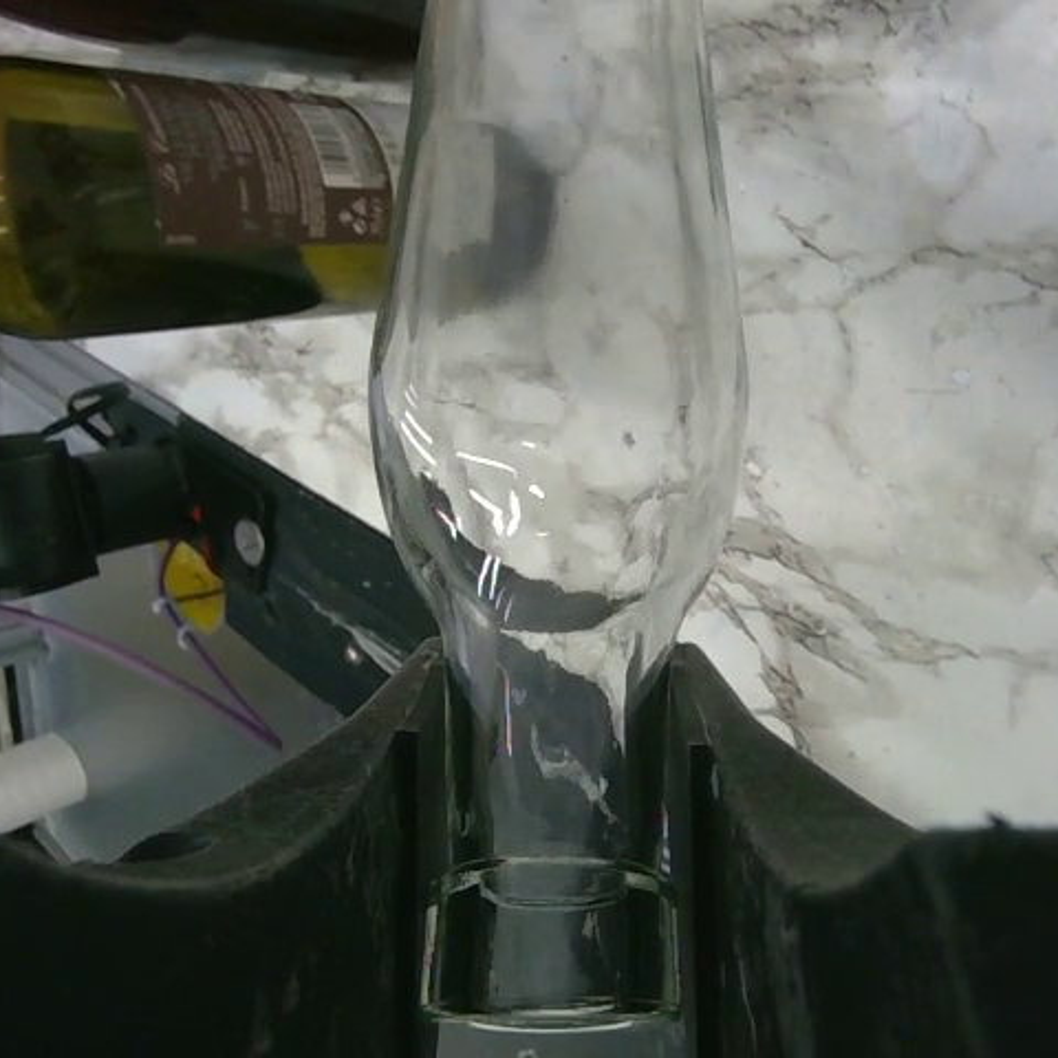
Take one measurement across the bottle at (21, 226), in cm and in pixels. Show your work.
Actual size ~ 7.1 cm
Opposite edges: (9, 332), (42, 63)
Apparent size = sqrt((42 - 9)**2 + (332 - 63)**2) = 271 px
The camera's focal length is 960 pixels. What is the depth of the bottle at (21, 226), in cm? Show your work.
Distance from the camera = focal length * actual size / apparent size = 960 * 7.1 / 271 = 25.2 cm
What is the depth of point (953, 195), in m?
0.277
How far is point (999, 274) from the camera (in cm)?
27.4
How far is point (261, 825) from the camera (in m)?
0.074
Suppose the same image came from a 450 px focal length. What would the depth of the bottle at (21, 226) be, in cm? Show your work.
Distance from the camera = focal length * actual size / apparent size = 450 * 7.1 / 271 = 11.8 cm
